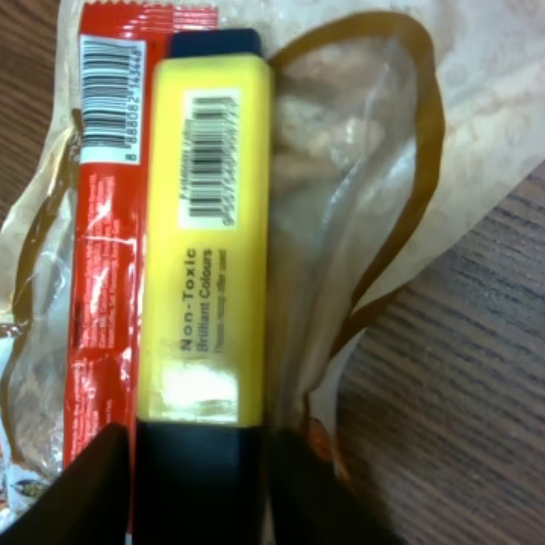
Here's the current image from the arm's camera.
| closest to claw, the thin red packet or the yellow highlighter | yellow highlighter |
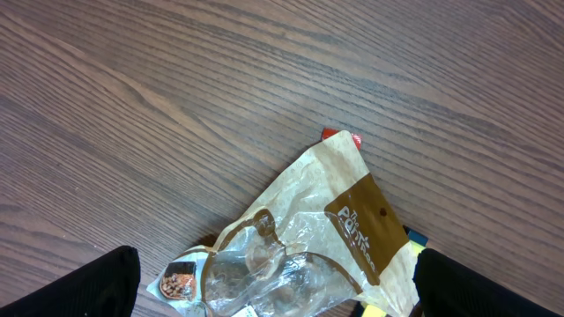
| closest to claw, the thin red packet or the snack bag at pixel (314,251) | snack bag |
